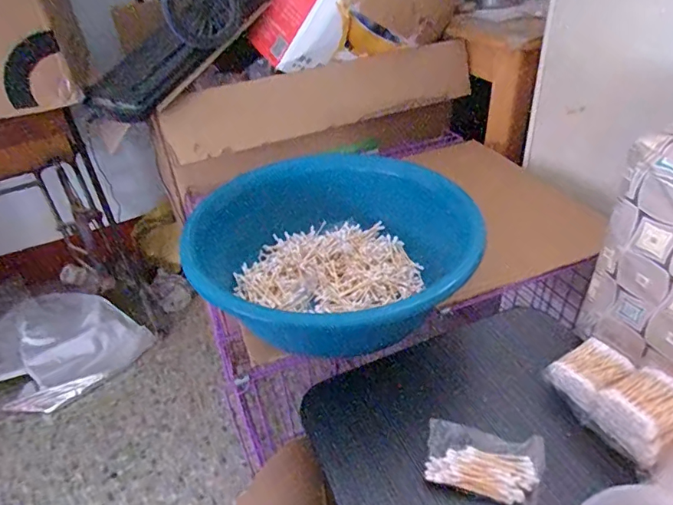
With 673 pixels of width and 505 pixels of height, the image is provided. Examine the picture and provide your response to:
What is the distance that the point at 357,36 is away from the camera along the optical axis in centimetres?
99.6

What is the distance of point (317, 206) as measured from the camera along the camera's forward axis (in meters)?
0.776

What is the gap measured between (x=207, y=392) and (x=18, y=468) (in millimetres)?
417

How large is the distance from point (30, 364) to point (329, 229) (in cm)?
88.2

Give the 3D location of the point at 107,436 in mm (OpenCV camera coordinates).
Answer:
(-521, 417, 1061)

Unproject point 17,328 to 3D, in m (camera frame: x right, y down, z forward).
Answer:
(-0.794, 0.189, 1.152)

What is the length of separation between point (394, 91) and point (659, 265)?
2.545 feet

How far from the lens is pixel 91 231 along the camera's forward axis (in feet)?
4.270

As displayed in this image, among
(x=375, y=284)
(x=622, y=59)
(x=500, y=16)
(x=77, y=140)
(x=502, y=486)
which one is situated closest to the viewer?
(x=502, y=486)

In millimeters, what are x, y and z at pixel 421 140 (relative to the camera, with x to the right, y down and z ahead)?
(213, -279, 1165)

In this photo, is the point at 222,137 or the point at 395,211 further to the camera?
the point at 222,137

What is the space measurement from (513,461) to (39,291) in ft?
4.625

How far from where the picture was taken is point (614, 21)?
2.534 feet

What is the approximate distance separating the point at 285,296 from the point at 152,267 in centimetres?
89.1

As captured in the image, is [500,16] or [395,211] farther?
[500,16]

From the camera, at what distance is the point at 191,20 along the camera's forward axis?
83.5 cm

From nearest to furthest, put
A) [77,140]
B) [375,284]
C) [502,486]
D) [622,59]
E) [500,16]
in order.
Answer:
[502,486], [375,284], [622,59], [77,140], [500,16]

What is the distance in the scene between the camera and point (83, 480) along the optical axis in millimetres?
996

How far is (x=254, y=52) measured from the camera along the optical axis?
96.5 centimetres

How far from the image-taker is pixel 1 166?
98.2 cm

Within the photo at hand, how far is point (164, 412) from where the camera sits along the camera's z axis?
3.682ft

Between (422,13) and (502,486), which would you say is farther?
(422,13)

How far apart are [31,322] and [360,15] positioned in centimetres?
108.3
